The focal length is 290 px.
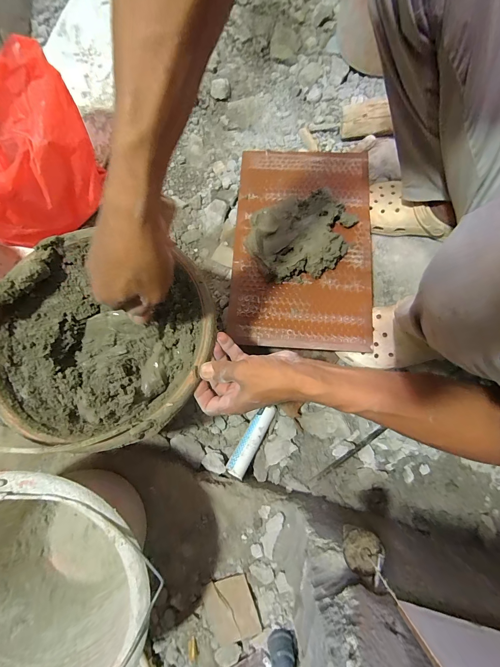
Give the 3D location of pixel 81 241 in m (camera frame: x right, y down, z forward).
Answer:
(-0.217, -0.118, 0.377)

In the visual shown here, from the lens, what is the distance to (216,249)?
2.044 ft

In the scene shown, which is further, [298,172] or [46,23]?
[46,23]

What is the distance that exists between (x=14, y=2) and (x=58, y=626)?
110.4cm

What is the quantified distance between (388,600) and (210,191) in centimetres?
70.0

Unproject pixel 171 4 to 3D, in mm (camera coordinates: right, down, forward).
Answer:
(-44, -185, 164)

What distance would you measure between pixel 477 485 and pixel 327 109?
0.820 meters

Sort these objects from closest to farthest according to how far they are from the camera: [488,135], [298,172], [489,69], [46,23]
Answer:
[489,69] → [488,135] → [298,172] → [46,23]

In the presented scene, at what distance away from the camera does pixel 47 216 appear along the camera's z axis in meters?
0.473

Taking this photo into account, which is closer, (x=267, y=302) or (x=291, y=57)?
(x=267, y=302)

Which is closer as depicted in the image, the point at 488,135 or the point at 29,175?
the point at 488,135

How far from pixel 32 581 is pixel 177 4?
2.029ft

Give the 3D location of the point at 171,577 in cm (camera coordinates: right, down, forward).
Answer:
(-11.4, 35.5, 42.6)

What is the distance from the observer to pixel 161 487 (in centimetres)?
44.5

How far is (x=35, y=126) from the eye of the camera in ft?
1.381

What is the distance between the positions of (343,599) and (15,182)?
2.056 feet

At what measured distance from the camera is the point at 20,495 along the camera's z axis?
0.281 m

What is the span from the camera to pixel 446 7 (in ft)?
0.910

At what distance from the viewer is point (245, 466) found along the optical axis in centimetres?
46.9

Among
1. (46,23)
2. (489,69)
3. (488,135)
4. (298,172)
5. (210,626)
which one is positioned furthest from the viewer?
(46,23)

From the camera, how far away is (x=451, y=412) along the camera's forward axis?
298 mm

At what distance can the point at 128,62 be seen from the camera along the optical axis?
178 millimetres

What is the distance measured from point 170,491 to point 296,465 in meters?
0.210
